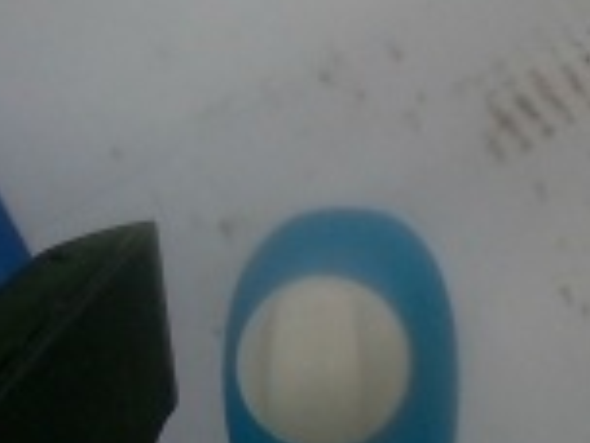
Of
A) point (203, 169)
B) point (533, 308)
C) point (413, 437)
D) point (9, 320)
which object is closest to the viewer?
point (9, 320)

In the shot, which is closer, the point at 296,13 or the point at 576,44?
the point at 576,44

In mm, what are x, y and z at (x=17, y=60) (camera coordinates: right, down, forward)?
(-118, -70, 390)

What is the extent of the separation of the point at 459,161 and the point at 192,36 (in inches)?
5.06

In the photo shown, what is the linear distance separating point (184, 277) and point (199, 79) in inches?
3.36

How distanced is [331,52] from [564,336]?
0.16 m

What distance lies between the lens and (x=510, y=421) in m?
0.34

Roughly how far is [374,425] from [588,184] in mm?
218

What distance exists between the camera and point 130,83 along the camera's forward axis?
380 mm

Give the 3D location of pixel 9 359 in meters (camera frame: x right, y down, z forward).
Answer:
(-0.023, 0.011, 0.074)

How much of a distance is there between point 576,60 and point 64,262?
0.992 feet

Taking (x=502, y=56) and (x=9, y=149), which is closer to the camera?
(x=502, y=56)

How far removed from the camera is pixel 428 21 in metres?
0.36

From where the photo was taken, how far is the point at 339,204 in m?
0.36

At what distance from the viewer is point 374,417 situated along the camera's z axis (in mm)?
158

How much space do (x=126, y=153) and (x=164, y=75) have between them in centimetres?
3.7

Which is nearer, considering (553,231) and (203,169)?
(553,231)

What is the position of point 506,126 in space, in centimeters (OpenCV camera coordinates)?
(9.0, -4.1, 35.0)

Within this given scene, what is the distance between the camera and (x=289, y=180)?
362 millimetres

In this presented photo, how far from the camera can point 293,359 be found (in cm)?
15.5

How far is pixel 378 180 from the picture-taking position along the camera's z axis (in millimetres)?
356

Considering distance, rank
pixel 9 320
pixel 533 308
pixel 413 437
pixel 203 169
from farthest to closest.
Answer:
pixel 203 169 → pixel 533 308 → pixel 413 437 → pixel 9 320

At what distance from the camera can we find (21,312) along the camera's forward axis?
0.08 m
